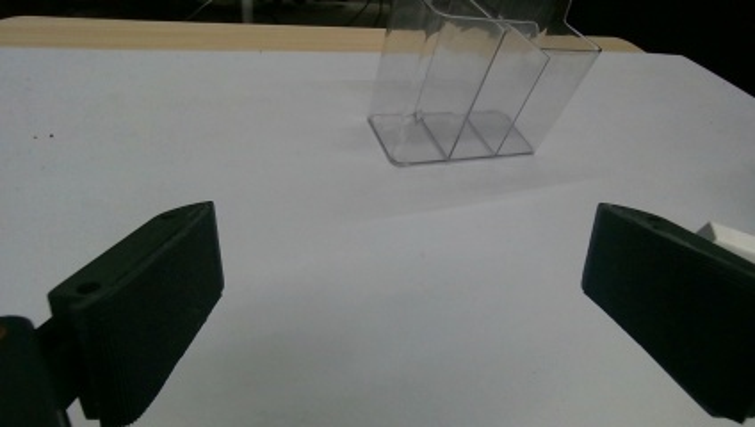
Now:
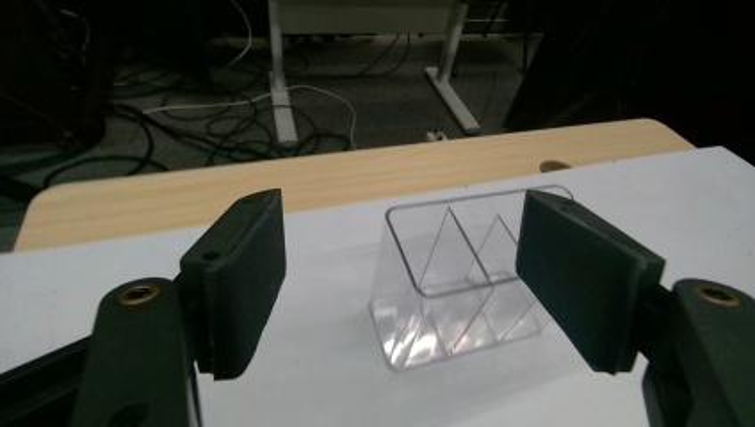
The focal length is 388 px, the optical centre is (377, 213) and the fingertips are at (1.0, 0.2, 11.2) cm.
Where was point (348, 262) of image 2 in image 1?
[346, 90]
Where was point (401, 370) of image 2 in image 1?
[404, 165]
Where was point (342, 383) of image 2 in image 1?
[346, 170]
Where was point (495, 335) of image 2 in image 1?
[492, 149]
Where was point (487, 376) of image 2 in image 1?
[486, 178]
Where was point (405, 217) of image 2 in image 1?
out of view
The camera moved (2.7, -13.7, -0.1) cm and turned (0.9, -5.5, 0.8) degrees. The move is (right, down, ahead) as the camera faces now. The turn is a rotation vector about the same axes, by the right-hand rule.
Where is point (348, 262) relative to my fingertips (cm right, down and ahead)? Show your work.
In image 1: (346, 90)
Lens distortion: small
Corrected for the turn = (346, 90) rotated by (-0.9, 5.5, -0.8) degrees = (382, 97)
Shift in y = 97 − 262 = -165 px
Pixels from centre = 97 − 213 = -116 px
Depth = (focal length × move down − pixels from centre × move ahead) ÷ shift = (388 × (-13.7) − (-116) × (-0.1)) ÷ (-165) = (-5315.6 − 11.6) ÷ (-165) = -5327.2 ÷ (-165) = 32.3 cm
Right of the camera = (x − centre x) × depth ÷ focal length = (348 − 377) × 32.3 ÷ 388 = -2.4 cm
Down from the camera = (y − centre y) × depth ÷ focal length = (262 − 213) × 32.3 ÷ 388 = 4.1 cm
From the fingertips = (right, down, depth) − fingertips = (-2.4, 4.1, 32.3) − (1.0, 0.2, 11.2) = (-3.4, 3.9, 21.1) cm
Between the fingers? no
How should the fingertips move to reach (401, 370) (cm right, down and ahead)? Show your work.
In image 1: (404, 165)
Lens distortion: small
Corrected for the turn = (404, 165) rotated by (-0.9, 5.5, -0.8) degrees = (441, 170)
Shift in y = 170 − 370 = -200 px
Pixels from centre = 170 − 213 = -43 px
Depth = (focal length × move down − pixels from centre × move ahead) ÷ shift = (388 × (-13.7) − (-43) × (-0.1)) ÷ (-200) = (-5315.6 − 4.3) ÷ (-200) = -5319.9 ÷ (-200) = 26.6 cm
Right of the camera = (x − centre x) × depth ÷ focal length = (401 − 377) × 26.6 ÷ 388 = 1.6 cm
Down from the camera = (y − centre y) × depth ÷ focal length = (370 − 213) × 26.6 ÷ 388 = 10.8 cm
From the fingertips = (right, down, depth) − fingertips = (1.6, 10.8, 26.6) − (1.0, 0.2, 11.2) = (0.6, 10.6, 15.4) cm
Between the fingers? no
